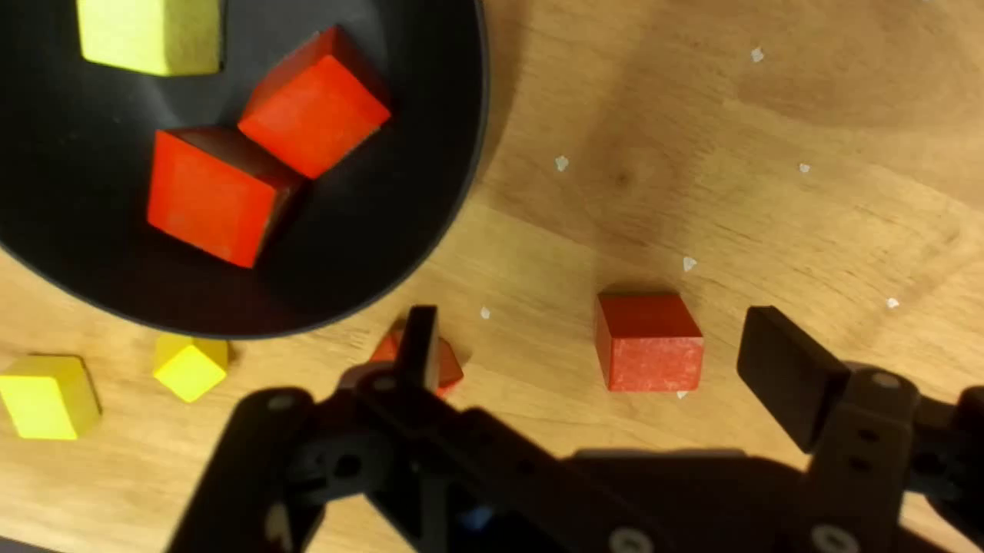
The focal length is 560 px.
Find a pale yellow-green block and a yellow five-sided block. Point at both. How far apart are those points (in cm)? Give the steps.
Pale yellow-green block: at (46, 386), depth: about 26.0 cm
Yellow five-sided block: at (189, 358), depth: about 25.1 cm
Difference across the image: about 7.2 cm
Depth difference = 26.0 - 25.1 = 0.9 cm
Distance = sqrt(difference across the image^2 + depth difference^2) = sqrt(7.2^2 + 0.9^2) = 7.3 cm
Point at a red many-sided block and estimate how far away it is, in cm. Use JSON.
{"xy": [224, 187], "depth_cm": 19.1}
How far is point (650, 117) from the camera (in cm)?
21.9
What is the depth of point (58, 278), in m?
0.183
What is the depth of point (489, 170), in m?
0.230
